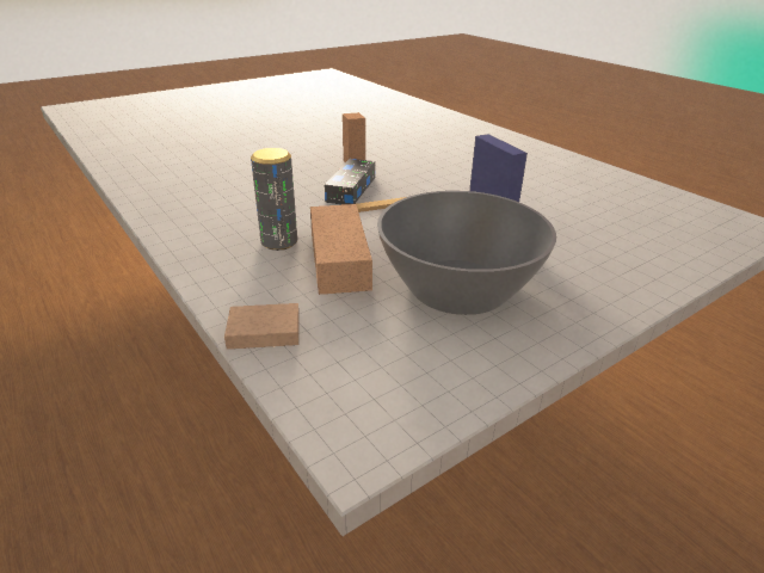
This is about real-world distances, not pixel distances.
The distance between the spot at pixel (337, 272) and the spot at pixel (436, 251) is 6.1 inches.
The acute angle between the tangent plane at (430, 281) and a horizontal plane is 67°.
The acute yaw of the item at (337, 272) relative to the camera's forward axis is 10°.
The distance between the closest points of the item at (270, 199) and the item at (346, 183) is 4.9 inches.
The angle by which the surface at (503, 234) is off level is 62°.
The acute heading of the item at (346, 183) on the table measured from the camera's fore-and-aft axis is 15°.
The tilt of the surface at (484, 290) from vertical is 25°.
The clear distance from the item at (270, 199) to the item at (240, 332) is 6.2 inches.
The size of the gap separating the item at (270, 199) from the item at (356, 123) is 11.3 inches.
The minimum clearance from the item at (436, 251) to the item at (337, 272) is 0.8 inches.
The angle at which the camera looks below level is 33°.
